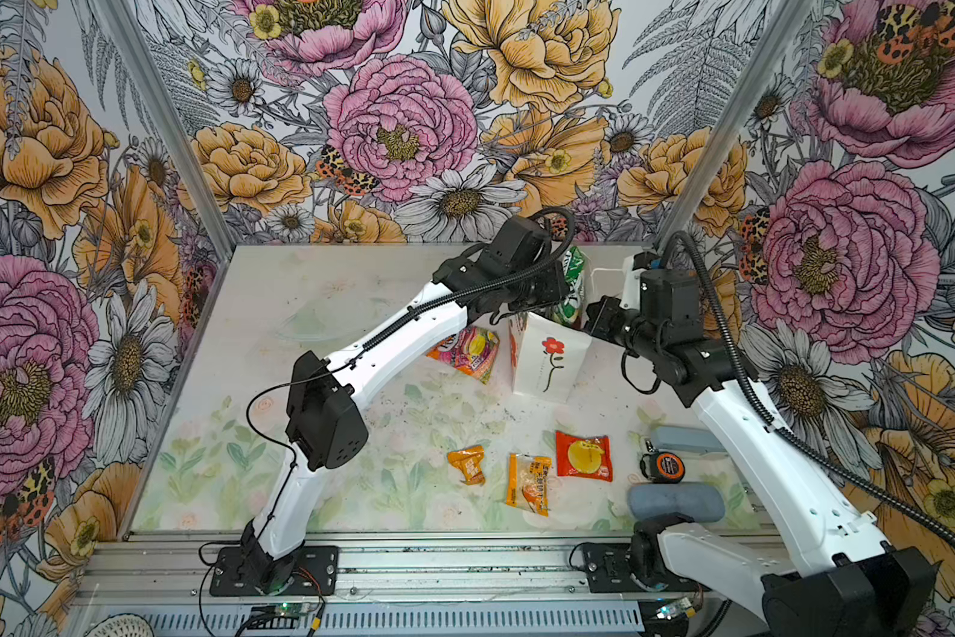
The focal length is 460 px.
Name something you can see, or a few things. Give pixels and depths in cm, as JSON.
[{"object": "orange yellow snack packet", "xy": [527, 477], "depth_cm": 83.6}, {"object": "small orange candy packet", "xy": [468, 460], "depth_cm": 85.5}, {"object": "white floral paper bag", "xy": [546, 354], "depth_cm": 82.0}, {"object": "black orange tape measure", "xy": [663, 467], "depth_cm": 83.4}, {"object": "red yellow snack packet", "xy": [590, 457], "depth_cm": 86.3}]
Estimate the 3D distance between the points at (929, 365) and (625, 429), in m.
0.450
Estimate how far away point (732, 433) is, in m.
0.487
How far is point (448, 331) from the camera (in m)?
0.579
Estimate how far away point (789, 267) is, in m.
0.860
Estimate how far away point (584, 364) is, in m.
0.807
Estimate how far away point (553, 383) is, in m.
0.883
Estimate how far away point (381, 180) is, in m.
1.109
